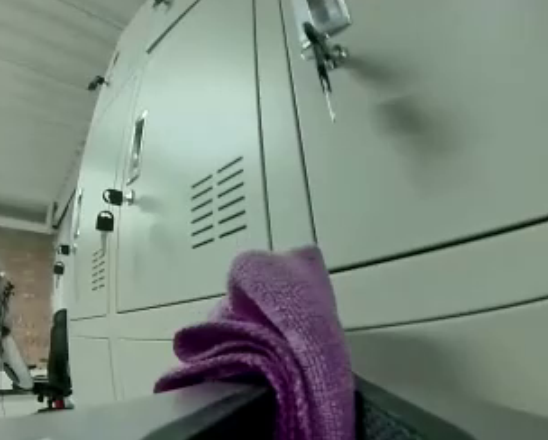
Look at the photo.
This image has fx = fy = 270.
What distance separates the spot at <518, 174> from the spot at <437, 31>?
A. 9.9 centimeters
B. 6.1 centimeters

A. 9.9 centimeters

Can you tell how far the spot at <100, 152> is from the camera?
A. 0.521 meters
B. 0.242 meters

A. 0.521 meters

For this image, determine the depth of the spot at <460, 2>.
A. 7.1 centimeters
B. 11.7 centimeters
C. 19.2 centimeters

B. 11.7 centimeters

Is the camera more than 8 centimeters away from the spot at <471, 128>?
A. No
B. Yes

B. Yes

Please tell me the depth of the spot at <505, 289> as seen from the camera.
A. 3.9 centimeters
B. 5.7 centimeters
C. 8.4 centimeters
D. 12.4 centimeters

C. 8.4 centimeters

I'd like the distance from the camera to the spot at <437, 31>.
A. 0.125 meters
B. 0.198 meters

A. 0.125 meters

